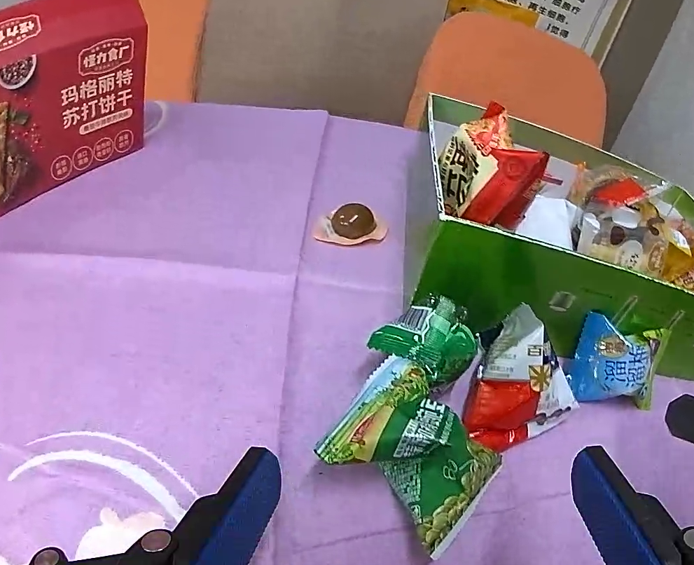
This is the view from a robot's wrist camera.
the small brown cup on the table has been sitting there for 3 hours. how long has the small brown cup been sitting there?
it's been sitting there for 3 hours.
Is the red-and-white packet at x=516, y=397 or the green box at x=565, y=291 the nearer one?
the red-and-white packet
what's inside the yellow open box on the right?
the box is green, and it holds wrapped snacks
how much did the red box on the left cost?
can't tell from the photo
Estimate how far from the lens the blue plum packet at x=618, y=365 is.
0.19 meters
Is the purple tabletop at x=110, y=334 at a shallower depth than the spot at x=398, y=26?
yes
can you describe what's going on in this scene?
a table with a purple cloth has a bunch of packaged snacks on it, some loose and some in an open green box. there's a red box with chinese writing on the left and orange chairs behind the table. the dark blue and black tips of a gripper poke in at the bottom.
